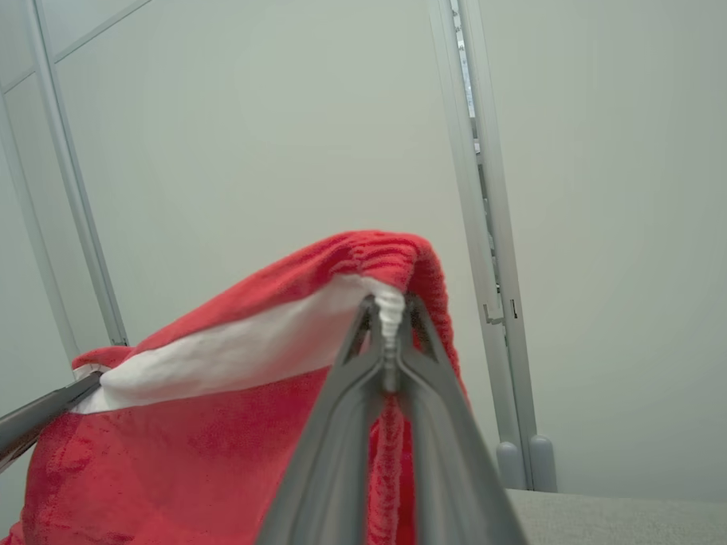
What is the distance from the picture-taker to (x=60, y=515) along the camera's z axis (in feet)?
0.772

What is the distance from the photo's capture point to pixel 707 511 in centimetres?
32.0

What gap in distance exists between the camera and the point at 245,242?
83.0 cm

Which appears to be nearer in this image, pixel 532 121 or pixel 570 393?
pixel 532 121

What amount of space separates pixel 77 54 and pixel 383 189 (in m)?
0.829

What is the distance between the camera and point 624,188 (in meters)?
0.549

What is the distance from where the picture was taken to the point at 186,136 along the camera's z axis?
2.749 feet

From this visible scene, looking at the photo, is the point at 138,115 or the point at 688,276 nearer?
the point at 688,276

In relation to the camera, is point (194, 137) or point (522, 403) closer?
point (522, 403)

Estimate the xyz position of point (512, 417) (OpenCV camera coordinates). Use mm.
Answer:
(262, 256, 677)

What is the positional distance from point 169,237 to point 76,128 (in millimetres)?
378

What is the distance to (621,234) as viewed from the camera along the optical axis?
562 millimetres

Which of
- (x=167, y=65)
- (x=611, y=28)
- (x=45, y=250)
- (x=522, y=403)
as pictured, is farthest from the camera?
(x=45, y=250)

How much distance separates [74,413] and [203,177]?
0.673 meters

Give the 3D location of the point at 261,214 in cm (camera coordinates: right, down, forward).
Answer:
(-20.6, -11.6, 80.1)

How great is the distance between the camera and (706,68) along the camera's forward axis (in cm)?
48.5

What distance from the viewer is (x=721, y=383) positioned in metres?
0.541

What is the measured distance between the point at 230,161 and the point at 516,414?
73.2 cm

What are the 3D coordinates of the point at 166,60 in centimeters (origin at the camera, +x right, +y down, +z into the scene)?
(-41.3, -44.6, 82.5)

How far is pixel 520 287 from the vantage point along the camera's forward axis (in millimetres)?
637

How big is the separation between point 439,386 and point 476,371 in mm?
656

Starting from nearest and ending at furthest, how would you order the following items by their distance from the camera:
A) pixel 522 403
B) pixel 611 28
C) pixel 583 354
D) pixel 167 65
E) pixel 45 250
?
pixel 611 28 < pixel 583 354 < pixel 522 403 < pixel 167 65 < pixel 45 250

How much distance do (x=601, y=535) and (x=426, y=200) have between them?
49.6 centimetres
